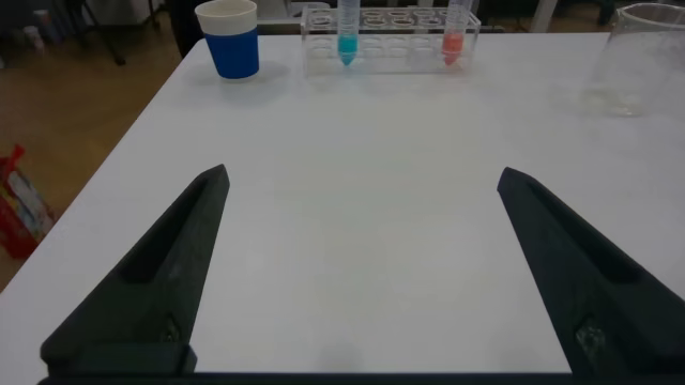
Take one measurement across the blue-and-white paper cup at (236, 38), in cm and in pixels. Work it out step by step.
Actual size ~ 6.4 cm
Edge pixels: (207, 40), (257, 38)
Apparent size = sqrt((257 - 207)**2 + (40 - 38)**2) = 50 px
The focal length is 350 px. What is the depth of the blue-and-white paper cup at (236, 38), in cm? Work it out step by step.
Distance from the camera = focal length * actual size / apparent size = 350 * 6.4 / 50 = 44.8 cm
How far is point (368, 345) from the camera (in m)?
0.221
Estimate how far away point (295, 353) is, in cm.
21.8
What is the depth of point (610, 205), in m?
0.310
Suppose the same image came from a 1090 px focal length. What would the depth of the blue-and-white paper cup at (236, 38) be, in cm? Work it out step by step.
Distance from the camera = focal length * actual size / apparent size = 1090 * 6.4 / 50 = 139.5 cm
